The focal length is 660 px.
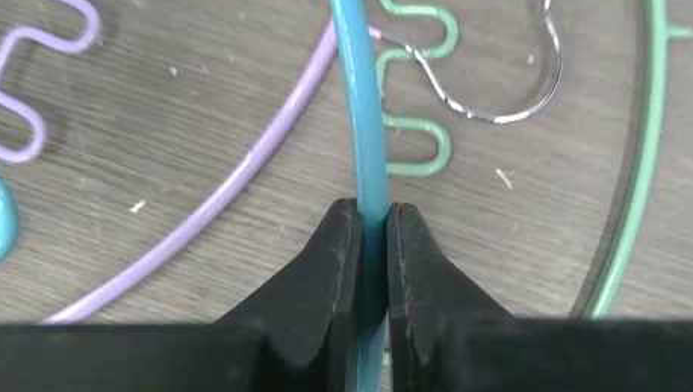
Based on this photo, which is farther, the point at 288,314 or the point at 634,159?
the point at 634,159

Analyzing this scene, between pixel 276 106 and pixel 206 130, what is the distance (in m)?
0.03

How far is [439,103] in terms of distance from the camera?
267 mm

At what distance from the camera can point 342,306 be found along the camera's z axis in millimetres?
89

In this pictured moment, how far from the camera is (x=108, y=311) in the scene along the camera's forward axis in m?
0.28

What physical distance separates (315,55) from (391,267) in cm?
17.9

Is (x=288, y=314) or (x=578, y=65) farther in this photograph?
(x=578, y=65)

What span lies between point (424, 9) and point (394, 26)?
0.01 meters

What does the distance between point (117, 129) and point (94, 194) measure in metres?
0.03

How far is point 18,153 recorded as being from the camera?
0.28 metres

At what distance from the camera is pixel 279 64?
10.71 inches

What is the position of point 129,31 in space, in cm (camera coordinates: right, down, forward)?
(-9.1, -7.0, 27.7)

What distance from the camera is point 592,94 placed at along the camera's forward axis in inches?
10.34

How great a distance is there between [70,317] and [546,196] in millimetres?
199

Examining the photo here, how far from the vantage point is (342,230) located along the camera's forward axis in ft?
0.39

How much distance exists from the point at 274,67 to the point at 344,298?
19.5 cm

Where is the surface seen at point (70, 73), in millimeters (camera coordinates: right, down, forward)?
(-116, -52, 279)

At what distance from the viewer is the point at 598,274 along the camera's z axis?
0.859 ft

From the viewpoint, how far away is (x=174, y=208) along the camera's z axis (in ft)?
0.90

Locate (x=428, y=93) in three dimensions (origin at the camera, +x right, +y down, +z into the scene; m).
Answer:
(0.034, -0.043, 0.267)
